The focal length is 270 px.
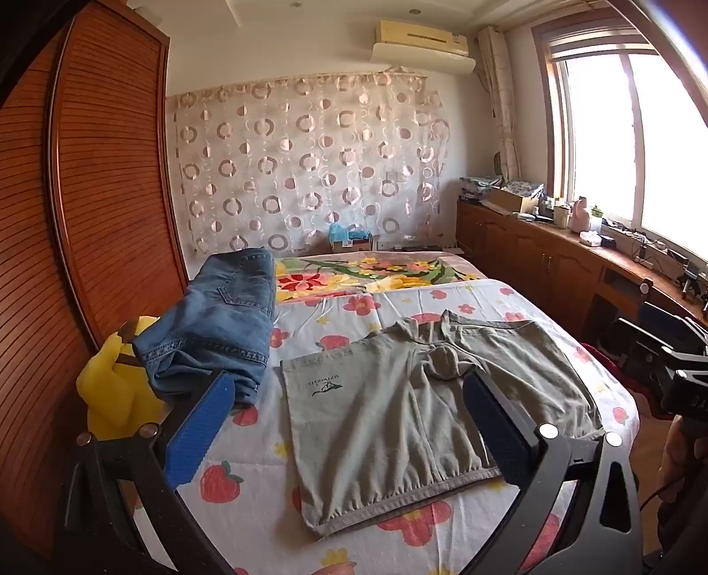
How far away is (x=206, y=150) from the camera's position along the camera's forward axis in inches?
64.54

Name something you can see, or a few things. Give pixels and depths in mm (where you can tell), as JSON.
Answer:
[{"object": "flowered bed sheet", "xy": [443, 301], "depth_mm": 496}, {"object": "slatted wooden wardrobe", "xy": [102, 186]}]

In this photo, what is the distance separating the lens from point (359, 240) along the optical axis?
6.460ft

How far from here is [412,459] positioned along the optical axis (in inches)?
8.92

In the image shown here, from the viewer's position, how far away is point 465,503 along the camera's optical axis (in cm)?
18.0

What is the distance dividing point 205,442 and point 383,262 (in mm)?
1381

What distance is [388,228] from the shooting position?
208.9cm

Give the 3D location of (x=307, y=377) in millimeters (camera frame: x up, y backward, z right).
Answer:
(-102, -341, -50)

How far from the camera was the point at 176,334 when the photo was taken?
0.272 m

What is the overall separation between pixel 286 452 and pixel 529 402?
28.6 cm

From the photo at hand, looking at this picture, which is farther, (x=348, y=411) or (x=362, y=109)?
(x=362, y=109)

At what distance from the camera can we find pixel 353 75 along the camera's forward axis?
1.550 meters

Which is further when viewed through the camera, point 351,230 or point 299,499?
point 351,230

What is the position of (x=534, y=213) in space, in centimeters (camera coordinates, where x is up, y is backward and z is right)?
(56.2, -145.0, 125.0)

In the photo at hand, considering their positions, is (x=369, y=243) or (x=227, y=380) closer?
(x=227, y=380)

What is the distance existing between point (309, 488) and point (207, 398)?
0.184m

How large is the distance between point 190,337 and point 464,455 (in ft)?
1.053

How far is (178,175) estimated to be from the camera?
1.674 meters
